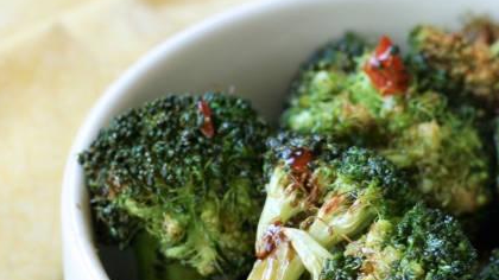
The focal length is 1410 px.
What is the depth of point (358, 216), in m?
0.286
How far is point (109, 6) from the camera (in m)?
0.428
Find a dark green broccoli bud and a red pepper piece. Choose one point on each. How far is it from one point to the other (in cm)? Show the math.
Dark green broccoli bud: at (178, 199), depth ≈ 30.3 cm
Red pepper piece: at (386, 69), depth ≈ 32.6 cm
Difference in the image plane ≈ 5.6 cm
Depth difference = 32.6 − 30.3 = 2.3 cm
Straight-line distance = √(difference in the image plane² + depth difference²) = √(5.6² + 2.3²) = 6.1 cm
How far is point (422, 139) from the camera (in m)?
0.317
